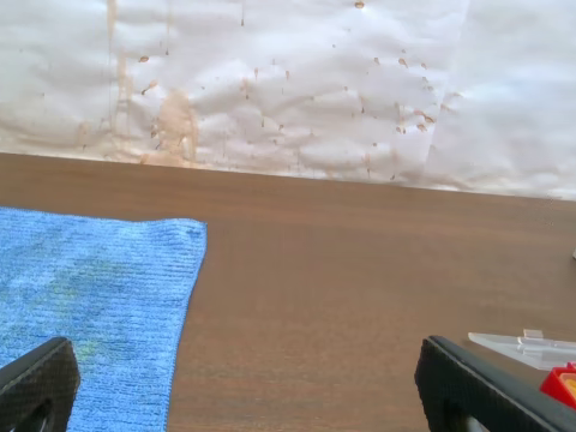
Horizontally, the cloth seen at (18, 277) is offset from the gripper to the left.
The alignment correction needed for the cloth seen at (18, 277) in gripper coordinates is 22 cm to the left and 14 cm down.
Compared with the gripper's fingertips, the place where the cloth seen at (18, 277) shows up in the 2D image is higher.
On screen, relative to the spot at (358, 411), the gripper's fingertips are higher.
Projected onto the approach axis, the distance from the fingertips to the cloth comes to 22 cm.
